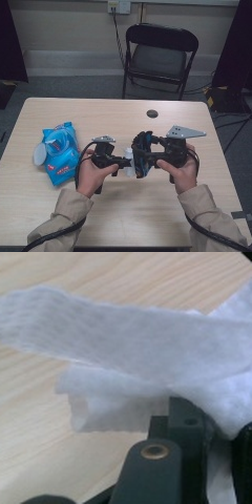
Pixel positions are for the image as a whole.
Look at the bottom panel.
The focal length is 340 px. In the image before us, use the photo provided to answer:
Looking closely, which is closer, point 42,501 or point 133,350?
point 42,501

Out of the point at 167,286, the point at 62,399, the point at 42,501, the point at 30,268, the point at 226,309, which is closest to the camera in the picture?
the point at 42,501

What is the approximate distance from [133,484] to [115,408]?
0.143 feet

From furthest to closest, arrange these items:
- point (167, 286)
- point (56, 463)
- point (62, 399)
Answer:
1. point (167, 286)
2. point (62, 399)
3. point (56, 463)

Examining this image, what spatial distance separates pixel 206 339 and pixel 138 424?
1.52 inches

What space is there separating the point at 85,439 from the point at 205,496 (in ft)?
0.355

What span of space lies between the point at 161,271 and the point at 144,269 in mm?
20

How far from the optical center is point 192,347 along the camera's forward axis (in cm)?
8.6

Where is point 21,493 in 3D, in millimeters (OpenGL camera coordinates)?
(-44, -50, -154)

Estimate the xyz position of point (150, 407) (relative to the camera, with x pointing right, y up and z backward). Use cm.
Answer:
(0.8, -0.9, -9.9)

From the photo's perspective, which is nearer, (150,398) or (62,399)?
(150,398)

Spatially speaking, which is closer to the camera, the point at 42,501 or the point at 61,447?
the point at 42,501

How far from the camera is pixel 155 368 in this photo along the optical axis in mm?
92

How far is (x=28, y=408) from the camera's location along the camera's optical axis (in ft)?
0.586

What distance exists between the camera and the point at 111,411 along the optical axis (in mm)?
104

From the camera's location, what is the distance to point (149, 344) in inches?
3.53

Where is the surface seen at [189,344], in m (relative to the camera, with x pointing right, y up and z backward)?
(0.017, 0.009, -0.086)

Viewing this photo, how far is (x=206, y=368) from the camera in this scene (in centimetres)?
8.7

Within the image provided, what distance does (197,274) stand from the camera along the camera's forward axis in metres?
0.329

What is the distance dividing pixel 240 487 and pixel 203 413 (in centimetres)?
2.0

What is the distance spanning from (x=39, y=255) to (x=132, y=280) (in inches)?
2.83

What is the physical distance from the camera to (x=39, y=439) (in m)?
0.171

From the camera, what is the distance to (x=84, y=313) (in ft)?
0.300
